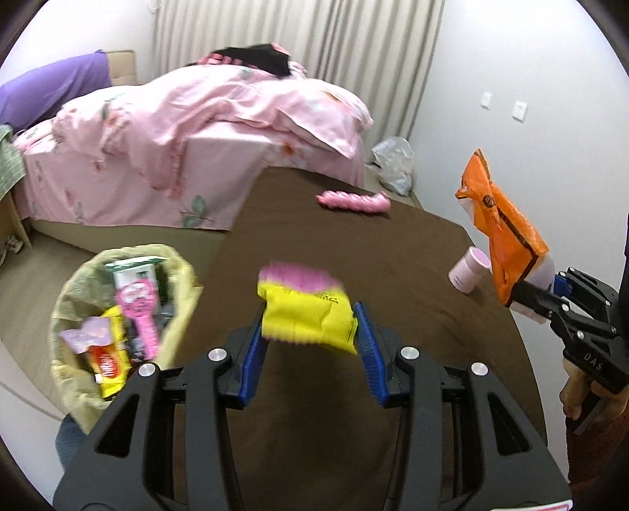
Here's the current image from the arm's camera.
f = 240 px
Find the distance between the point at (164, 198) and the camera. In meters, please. That's 0.554 m.
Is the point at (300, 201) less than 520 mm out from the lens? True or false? True.
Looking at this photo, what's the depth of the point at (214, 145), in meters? Its depth is about 0.470 m.
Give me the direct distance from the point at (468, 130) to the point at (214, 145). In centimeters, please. The distance is about 136.7 cm.
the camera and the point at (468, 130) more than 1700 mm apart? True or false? False.
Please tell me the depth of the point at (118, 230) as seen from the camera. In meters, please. The depth is 0.644 m.
